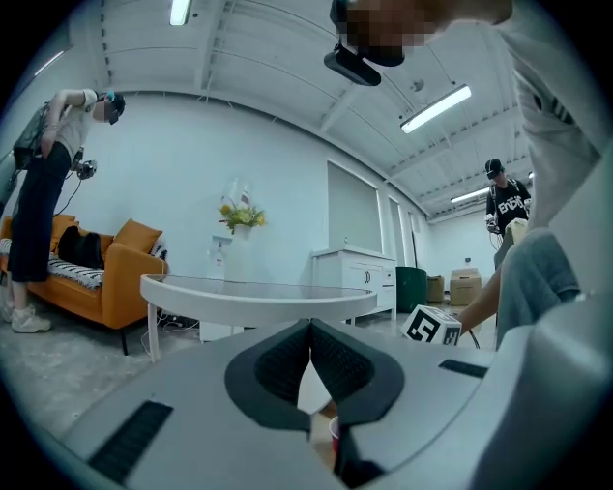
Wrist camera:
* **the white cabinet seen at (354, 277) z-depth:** 1.27 meters.
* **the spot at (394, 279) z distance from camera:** 1.62 meters.
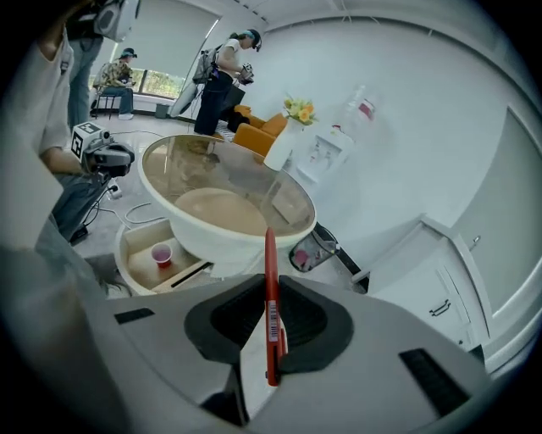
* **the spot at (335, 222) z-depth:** 1.12 meters.
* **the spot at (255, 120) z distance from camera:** 1.51 meters.
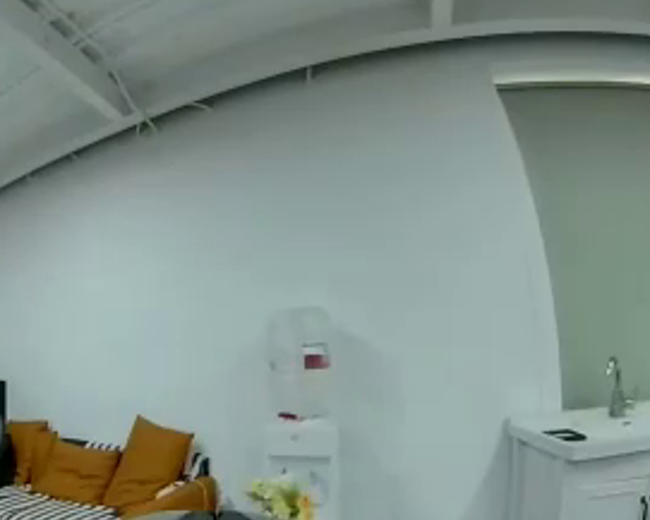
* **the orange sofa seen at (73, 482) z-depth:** 1.36 meters.
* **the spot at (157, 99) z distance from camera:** 2.07 meters.
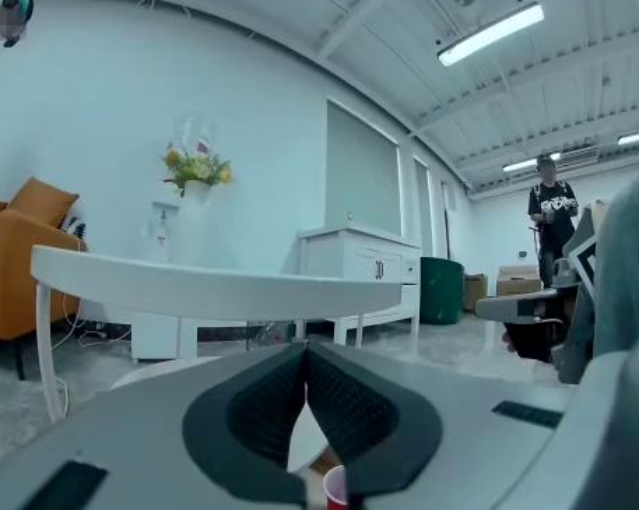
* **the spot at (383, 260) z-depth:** 1.47 meters.
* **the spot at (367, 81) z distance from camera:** 2.17 meters.
